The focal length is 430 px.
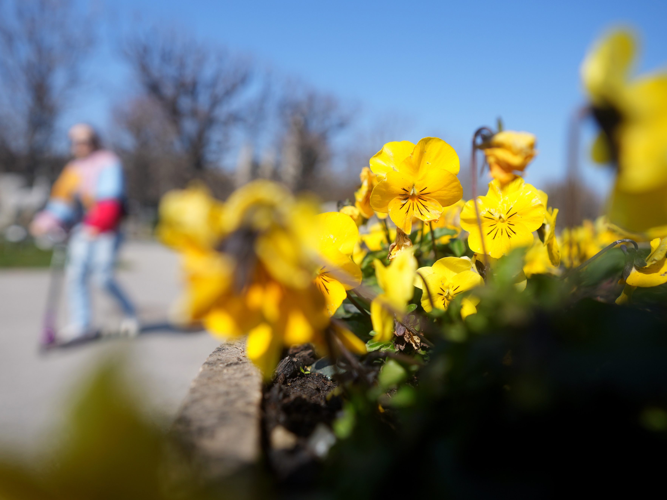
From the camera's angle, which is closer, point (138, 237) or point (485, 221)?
point (485, 221)

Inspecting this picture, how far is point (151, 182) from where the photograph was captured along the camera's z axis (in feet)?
81.9

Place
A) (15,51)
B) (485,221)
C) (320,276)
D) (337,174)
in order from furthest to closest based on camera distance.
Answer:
(337,174) → (15,51) → (485,221) → (320,276)

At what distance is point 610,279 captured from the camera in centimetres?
63

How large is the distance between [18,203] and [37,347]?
1057cm

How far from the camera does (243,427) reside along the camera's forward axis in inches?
22.4

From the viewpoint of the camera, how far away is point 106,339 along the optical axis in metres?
4.22

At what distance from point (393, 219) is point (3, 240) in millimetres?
12783

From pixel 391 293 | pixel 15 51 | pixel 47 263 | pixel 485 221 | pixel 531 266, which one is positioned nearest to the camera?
pixel 391 293

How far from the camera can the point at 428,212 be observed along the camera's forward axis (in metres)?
0.82

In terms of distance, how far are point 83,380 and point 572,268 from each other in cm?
82

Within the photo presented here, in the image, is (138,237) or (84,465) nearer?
(84,465)

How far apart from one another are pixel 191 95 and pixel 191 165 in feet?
10.1

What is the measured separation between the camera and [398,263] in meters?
0.59

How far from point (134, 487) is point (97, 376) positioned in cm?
10

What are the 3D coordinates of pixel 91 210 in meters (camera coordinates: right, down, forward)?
(-2.05, -0.34, 3.68)

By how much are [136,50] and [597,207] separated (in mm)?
17959

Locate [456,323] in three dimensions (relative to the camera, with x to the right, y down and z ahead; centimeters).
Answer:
(17, 10, 59)

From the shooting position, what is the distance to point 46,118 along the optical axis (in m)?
16.9

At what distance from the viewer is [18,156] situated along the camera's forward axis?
58.4 ft

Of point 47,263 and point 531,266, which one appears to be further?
point 47,263

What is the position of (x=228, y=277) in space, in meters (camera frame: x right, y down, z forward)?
(-0.10, 0.03, 0.43)

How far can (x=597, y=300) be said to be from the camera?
52 cm
